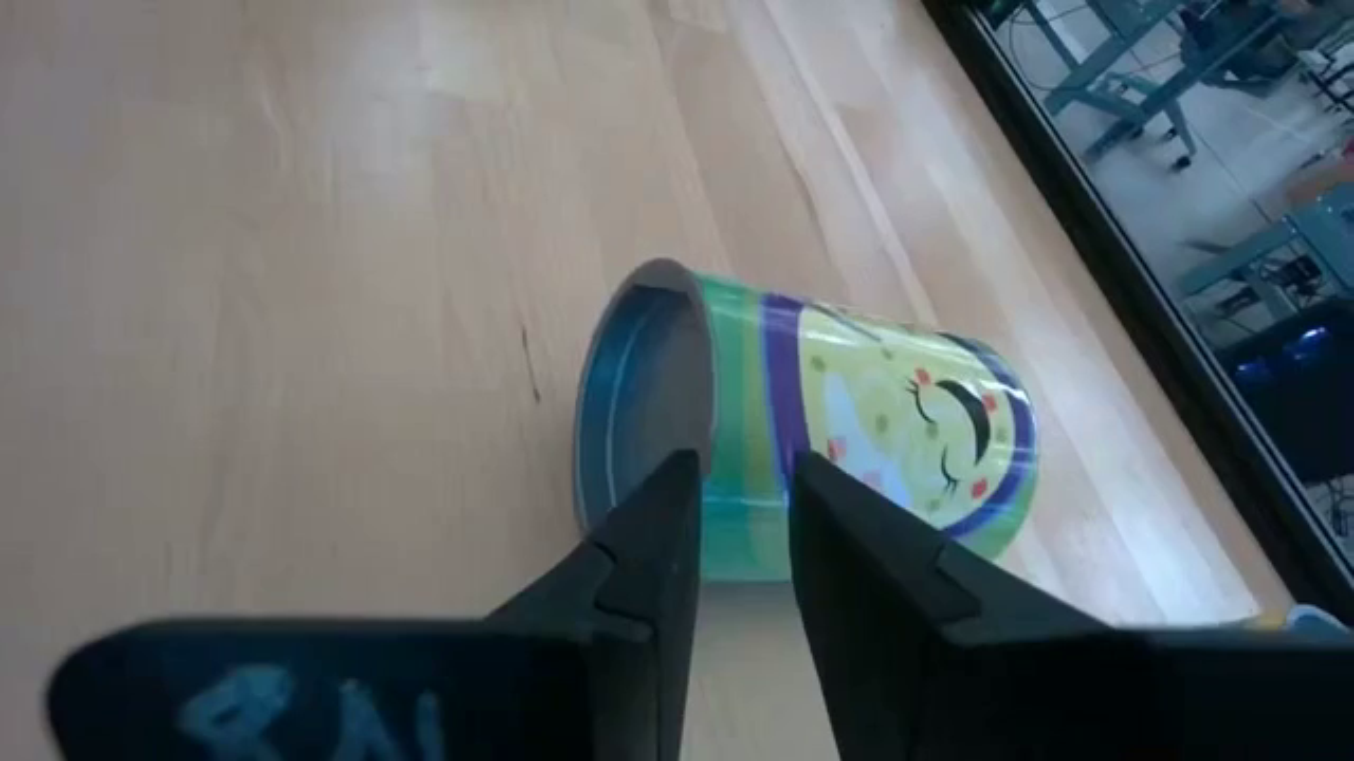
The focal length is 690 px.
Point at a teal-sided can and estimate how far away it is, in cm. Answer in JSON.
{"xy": [741, 373], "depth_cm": 12.1}
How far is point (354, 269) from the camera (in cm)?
16.3
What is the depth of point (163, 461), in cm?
12.4
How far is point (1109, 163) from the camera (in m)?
3.215
